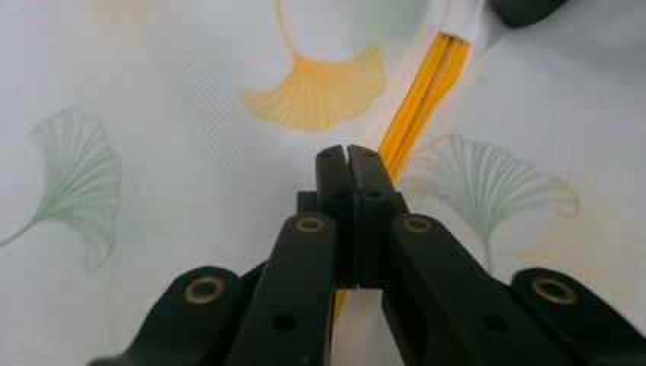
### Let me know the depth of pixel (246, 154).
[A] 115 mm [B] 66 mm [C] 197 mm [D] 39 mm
[A]

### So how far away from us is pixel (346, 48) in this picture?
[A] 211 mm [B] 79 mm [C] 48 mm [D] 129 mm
[D]

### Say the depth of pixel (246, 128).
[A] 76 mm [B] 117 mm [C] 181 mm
[B]

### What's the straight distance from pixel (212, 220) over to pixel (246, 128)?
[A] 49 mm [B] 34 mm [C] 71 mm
[B]

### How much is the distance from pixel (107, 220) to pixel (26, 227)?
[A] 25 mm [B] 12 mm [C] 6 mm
[A]

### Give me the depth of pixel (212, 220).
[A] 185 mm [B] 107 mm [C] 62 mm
[B]

